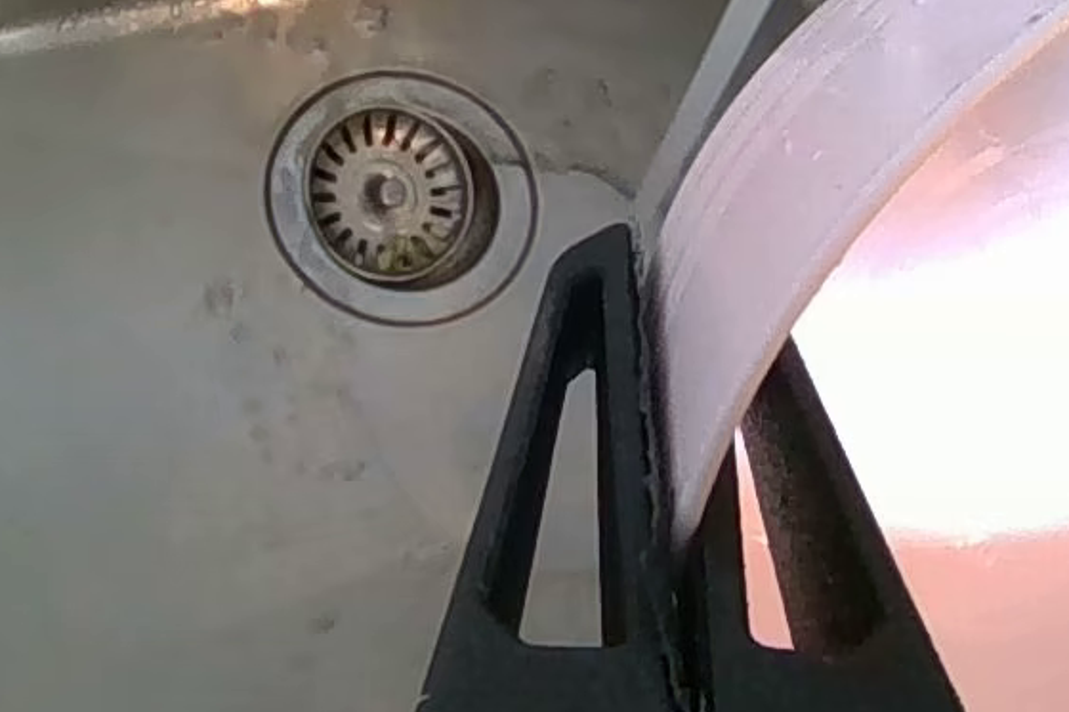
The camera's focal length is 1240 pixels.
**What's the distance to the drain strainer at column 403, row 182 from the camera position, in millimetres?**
approximately 537 millimetres

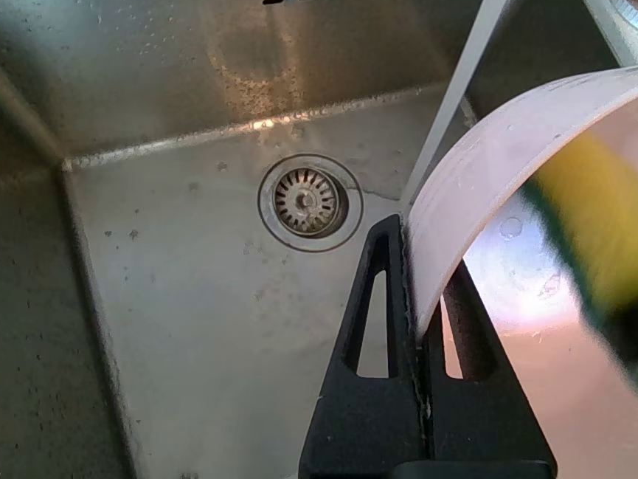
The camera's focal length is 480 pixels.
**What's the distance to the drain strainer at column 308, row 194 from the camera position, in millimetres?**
approximately 537 millimetres

